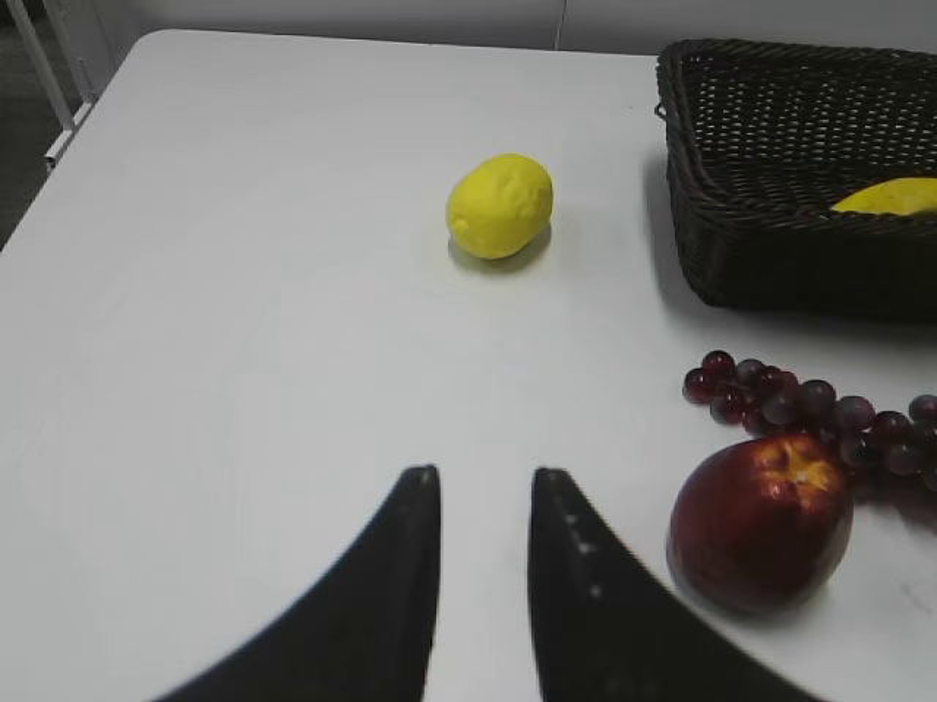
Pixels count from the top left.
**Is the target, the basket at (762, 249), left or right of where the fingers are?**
right

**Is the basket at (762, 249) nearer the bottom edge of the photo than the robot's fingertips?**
no

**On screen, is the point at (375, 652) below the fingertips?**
yes

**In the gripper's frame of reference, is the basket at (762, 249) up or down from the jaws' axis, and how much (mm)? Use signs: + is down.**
25

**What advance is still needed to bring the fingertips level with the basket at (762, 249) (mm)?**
281

